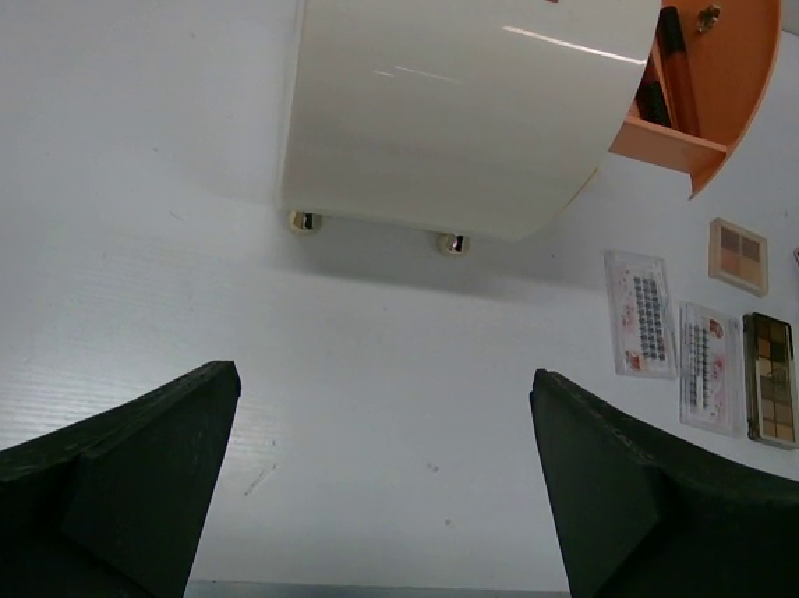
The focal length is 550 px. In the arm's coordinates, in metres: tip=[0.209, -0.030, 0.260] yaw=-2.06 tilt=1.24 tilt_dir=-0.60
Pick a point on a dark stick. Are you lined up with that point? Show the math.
Dark stick: pixel (668, 62)
Spot straight below the gripper: (279, 455)
Offset right in the picture ≈ 0.201 m
Offset up in the picture ≈ 0.233 m
Picture right, in the arm's axes = (cos(yaw), sin(yaw)) = (cos(-2.06), sin(-2.06)) = (-0.470, -0.883)
Picture up, in the arm's axes = (-sin(yaw), cos(yaw)) = (0.883, -0.470)
Move = offset right * picture right + offset up * picture up = 0.201 * (-0.470, -0.883) + 0.233 * (0.883, -0.470) = (0.111, -0.287) m
Target = tip + move = (0.209, -0.030) + (0.111, -0.287) = (0.320, -0.317) m
Length of the move = sqrt(0.111^2 + (-0.287)^2) = 0.308 m
Lined up (within 0.02 m)? 0.308 >= 0.02, so no
